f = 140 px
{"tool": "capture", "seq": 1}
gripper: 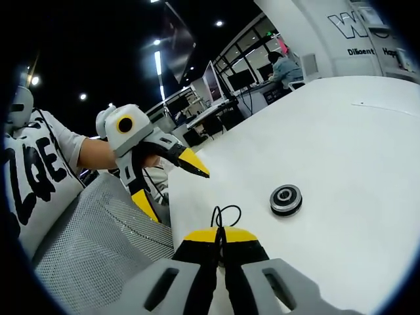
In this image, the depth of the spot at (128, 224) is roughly 210 millimeters.
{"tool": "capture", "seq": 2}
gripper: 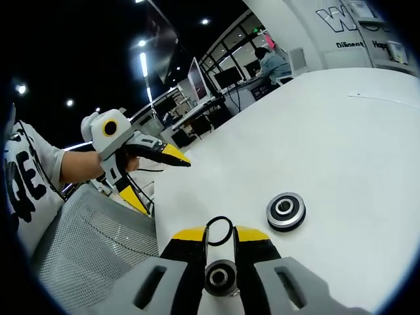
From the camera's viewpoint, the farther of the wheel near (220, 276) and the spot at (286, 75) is the spot at (286, 75).
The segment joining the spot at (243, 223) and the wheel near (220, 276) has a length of 77 millimeters.
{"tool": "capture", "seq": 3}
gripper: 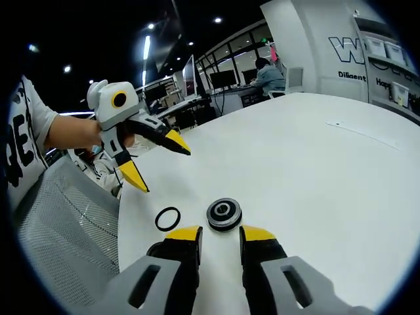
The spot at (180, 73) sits 4186 millimeters from the camera.
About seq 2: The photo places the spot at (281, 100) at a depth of 457 millimeters.
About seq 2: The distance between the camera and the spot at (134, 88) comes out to 3334 millimeters.
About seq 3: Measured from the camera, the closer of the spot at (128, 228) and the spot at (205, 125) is the spot at (128, 228).
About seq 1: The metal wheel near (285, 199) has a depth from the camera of 150 millimeters.
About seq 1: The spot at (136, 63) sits 2233 millimeters from the camera.
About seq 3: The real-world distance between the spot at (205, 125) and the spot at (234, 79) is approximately 2442 millimeters.
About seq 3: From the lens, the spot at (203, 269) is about 115 millimeters away.
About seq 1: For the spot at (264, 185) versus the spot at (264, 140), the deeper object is the spot at (264, 140).
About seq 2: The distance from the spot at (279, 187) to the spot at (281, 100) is 428 millimeters.
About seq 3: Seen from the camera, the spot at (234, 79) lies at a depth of 2456 millimeters.
